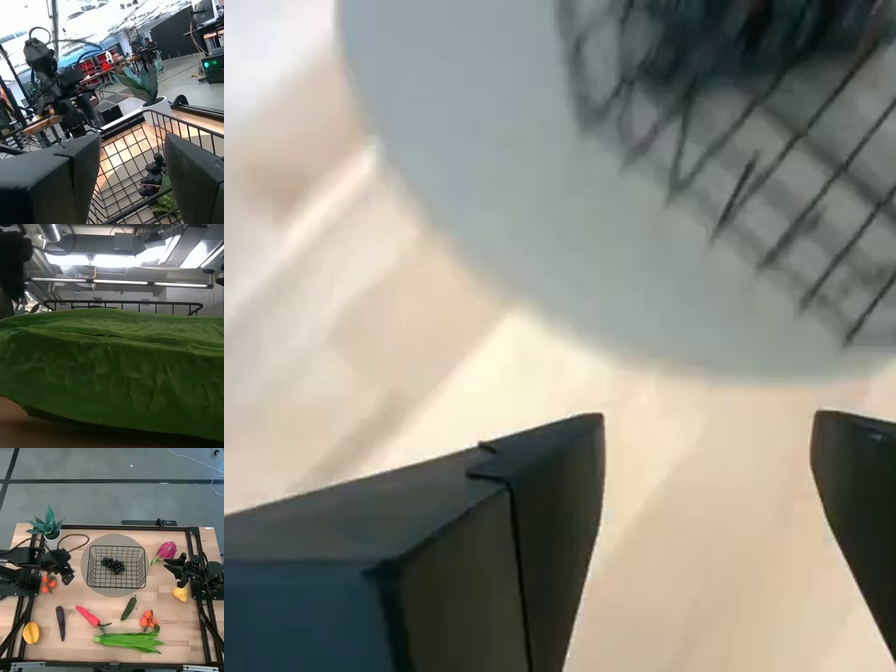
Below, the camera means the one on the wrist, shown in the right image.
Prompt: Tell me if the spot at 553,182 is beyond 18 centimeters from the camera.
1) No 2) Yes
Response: 2) Yes

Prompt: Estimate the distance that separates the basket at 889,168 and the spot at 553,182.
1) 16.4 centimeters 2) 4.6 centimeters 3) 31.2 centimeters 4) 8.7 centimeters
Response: 1) 16.4 centimeters

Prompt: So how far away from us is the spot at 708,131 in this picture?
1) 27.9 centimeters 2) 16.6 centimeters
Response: 1) 27.9 centimeters

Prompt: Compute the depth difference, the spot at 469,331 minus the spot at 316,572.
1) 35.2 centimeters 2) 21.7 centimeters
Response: 2) 21.7 centimeters

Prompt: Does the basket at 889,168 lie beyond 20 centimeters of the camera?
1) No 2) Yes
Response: 2) Yes

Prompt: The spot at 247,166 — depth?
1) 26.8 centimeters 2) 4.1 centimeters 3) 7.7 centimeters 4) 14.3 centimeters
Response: 1) 26.8 centimeters

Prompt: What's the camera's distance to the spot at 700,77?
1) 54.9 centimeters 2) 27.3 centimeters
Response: 2) 27.3 centimeters

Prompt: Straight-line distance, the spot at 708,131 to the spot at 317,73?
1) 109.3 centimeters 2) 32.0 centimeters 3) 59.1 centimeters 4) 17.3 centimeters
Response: 4) 17.3 centimeters

